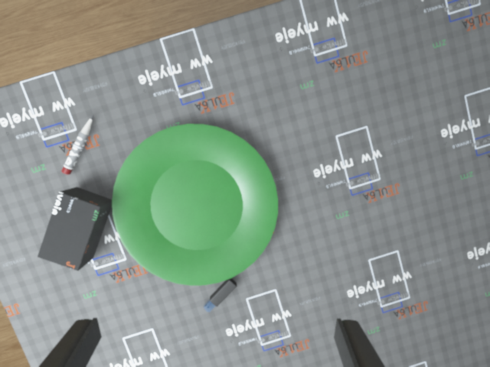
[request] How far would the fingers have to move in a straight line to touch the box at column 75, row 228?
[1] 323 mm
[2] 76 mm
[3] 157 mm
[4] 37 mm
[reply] 1
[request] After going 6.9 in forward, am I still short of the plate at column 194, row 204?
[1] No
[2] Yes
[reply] 2
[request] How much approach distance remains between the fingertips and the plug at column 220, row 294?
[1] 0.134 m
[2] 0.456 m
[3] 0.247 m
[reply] 3
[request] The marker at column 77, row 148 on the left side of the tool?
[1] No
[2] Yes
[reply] 2
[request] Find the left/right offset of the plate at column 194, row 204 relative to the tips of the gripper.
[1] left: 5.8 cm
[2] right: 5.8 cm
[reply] 1
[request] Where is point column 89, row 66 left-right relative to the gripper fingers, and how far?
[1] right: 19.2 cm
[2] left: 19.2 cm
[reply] 2
